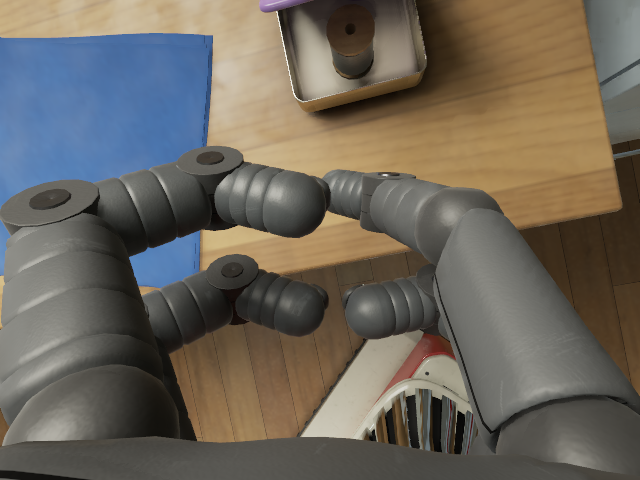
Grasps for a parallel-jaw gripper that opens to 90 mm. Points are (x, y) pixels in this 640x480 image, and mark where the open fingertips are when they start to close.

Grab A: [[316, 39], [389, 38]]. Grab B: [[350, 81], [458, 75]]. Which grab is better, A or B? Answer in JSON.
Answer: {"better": "A", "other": "finger_hits_object"}

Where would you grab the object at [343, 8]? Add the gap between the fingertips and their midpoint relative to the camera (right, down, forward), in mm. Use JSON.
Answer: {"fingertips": [[314, 57], [390, 46]], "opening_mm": 52, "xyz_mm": [22, -130, 261]}

